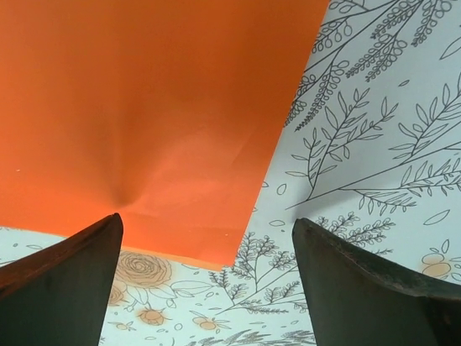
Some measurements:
Find: distance between gripper tips and the orange paper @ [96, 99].
About 69mm.
